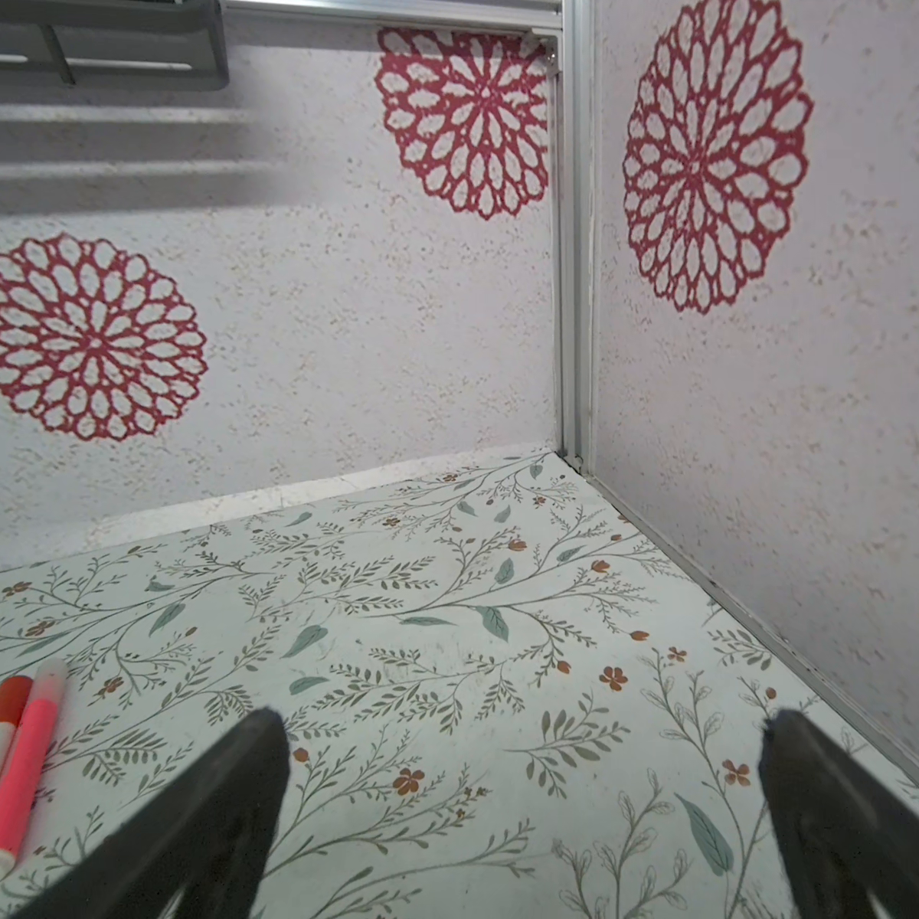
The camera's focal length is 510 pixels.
Q: Along the gripper's forward direction, how far do the fingertips have left to the red cap at column 14, row 687?
[1] 6 centimetres
[2] 16 centimetres
[3] 9 centimetres
[4] 26 centimetres
A: [2] 16 centimetres
Q: What two moves in the plane at right angles to the fingers would put the TCP in line with the pink pen at column 4, row 828?
[1] 24 centimetres to the left; 17 centimetres up
[2] 24 centimetres to the right; 17 centimetres up
[3] 24 centimetres to the left; 17 centimetres down
[4] 24 centimetres to the right; 17 centimetres down
A: [3] 24 centimetres to the left; 17 centimetres down
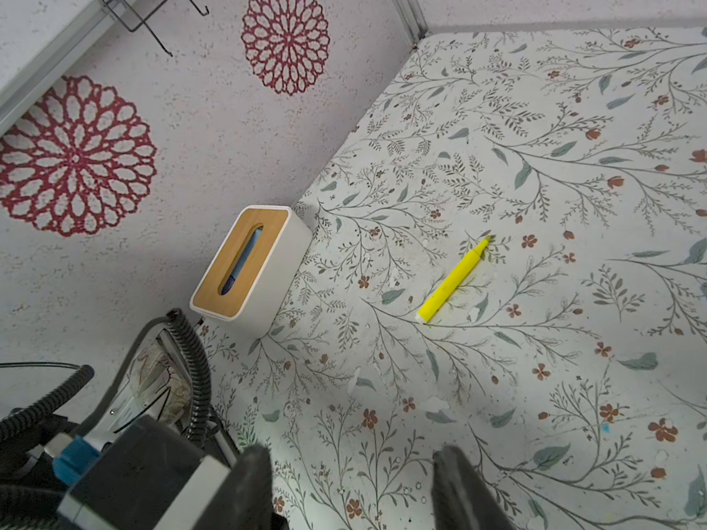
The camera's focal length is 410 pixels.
Q: Along the gripper's forward direction, how far do the fingertips have left to the yellow pen at column 473, row 255?
[1] 74 centimetres
[2] 50 centimetres
[3] 35 centimetres
[4] 24 centimetres
A: [3] 35 centimetres
